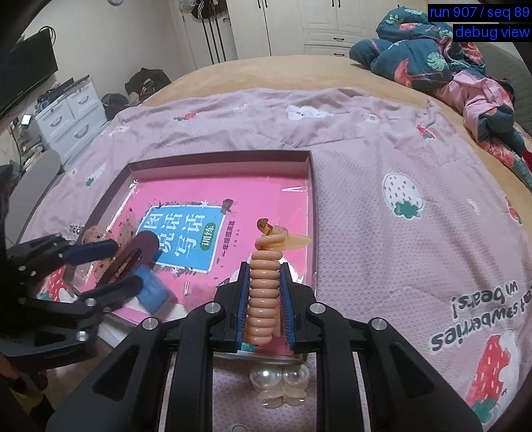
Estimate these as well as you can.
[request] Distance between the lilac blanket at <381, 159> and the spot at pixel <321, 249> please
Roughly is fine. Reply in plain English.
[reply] The straight-line distance between the lilac blanket at <381, 159> and the spot at pixel <321, 249> is 17 cm.
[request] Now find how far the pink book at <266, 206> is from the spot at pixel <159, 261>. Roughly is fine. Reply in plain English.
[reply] The pink book at <266, 206> lies at a distance from the spot at pixel <159, 261> of about 14 cm.
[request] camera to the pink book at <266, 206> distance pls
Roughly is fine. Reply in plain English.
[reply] Along the camera's viewing axis, the pink book at <266, 206> is 24 cm out.
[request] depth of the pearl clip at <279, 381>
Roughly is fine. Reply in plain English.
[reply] Seen from the camera, the pearl clip at <279, 381> lies at a depth of 11 cm.
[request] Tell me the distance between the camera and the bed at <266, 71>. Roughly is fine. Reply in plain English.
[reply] The bed at <266, 71> is at a depth of 74 cm.
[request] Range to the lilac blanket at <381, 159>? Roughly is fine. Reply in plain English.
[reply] Seen from the camera, the lilac blanket at <381, 159> lies at a depth of 25 cm.
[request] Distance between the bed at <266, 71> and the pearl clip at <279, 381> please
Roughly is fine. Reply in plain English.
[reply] The 3D distance between the bed at <266, 71> and the pearl clip at <279, 381> comes to 100 cm.
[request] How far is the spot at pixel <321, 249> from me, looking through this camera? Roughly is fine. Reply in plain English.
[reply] The camera sees the spot at pixel <321, 249> at a depth of 19 cm.
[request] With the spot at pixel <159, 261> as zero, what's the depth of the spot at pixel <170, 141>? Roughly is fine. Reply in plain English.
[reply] The spot at pixel <170, 141> sits deeper in the scene than the spot at pixel <159, 261>, by 14 cm.
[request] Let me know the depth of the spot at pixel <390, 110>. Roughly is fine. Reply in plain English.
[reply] The distance from the camera to the spot at pixel <390, 110> is 36 cm.
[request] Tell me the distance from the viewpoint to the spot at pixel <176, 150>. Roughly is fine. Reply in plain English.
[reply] The spot at pixel <176, 150> has a depth from the camera of 33 cm.
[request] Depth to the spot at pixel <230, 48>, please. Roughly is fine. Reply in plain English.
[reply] The spot at pixel <230, 48> sits 214 cm from the camera.
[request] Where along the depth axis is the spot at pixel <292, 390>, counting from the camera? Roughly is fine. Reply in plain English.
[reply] The range from the camera to the spot at pixel <292, 390> is 11 cm.
